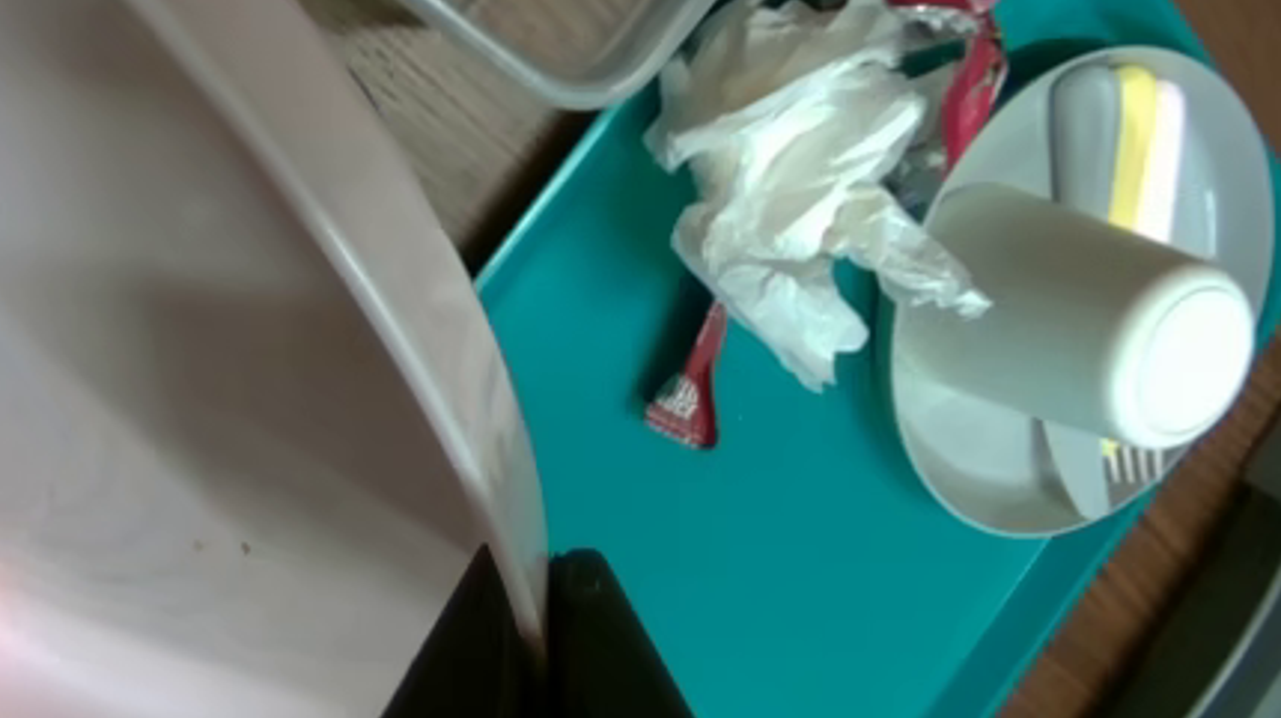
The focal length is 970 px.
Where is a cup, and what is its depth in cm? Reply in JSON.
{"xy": [1109, 344], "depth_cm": 26.9}
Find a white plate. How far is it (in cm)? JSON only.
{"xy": [975, 445], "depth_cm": 37.1}
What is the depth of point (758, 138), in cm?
25.1
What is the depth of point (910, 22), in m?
0.255
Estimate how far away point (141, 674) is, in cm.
15.0
